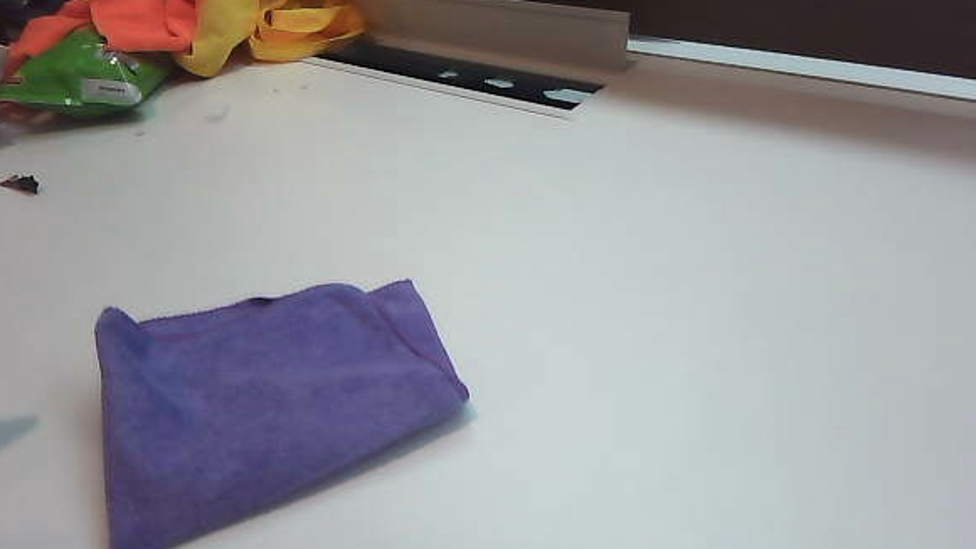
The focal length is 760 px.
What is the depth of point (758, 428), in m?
0.364
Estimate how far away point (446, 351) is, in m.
0.437
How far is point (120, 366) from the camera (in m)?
0.394
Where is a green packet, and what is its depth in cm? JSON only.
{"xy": [81, 74], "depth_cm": 75.8}
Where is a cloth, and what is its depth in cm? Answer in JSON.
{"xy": [261, 405], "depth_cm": 38.6}
